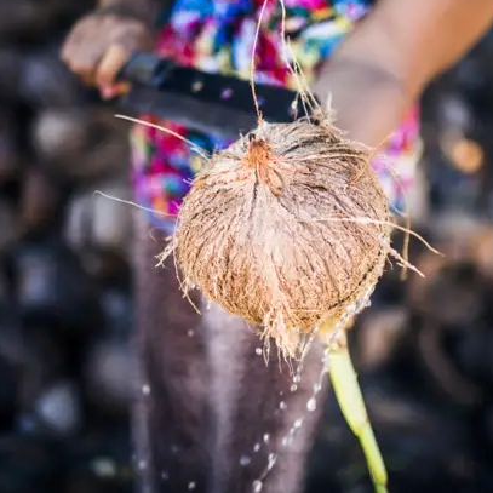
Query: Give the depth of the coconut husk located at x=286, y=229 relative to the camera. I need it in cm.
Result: 64.5 centimeters
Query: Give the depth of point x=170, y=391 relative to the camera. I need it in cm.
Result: 94.2 centimeters
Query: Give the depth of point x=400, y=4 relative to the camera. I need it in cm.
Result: 75.2 centimeters
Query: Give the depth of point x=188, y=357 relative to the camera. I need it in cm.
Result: 90.6 centimeters
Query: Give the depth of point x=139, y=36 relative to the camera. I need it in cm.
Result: 89.8 centimeters
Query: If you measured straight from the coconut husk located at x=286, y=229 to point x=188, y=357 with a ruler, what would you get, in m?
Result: 0.292 meters
